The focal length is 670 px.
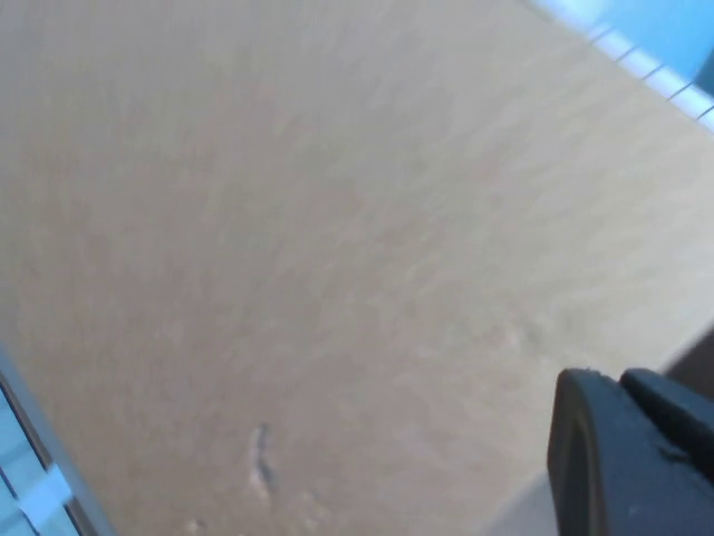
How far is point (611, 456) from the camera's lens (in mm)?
84

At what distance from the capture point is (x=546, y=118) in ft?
0.940

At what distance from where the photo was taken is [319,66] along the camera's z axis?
0.972 feet

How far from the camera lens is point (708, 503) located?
0.244 feet

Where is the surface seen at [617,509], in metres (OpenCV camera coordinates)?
(0.028, 0.025, 0.072)

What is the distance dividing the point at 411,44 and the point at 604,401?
234 millimetres

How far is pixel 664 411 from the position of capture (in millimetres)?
97

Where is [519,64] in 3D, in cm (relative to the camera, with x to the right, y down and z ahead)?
(7.4, -9.3, 29.6)

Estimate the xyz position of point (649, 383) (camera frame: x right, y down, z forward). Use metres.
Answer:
(0.047, 0.017, 0.106)

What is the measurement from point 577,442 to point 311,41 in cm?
24.3

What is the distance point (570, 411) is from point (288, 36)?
0.792 ft

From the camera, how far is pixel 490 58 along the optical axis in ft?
0.975

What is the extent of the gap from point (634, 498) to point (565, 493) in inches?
1.34

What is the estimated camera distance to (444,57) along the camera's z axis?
29.7 centimetres

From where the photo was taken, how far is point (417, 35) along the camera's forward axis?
0.302 m

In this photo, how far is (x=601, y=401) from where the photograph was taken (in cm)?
9.9
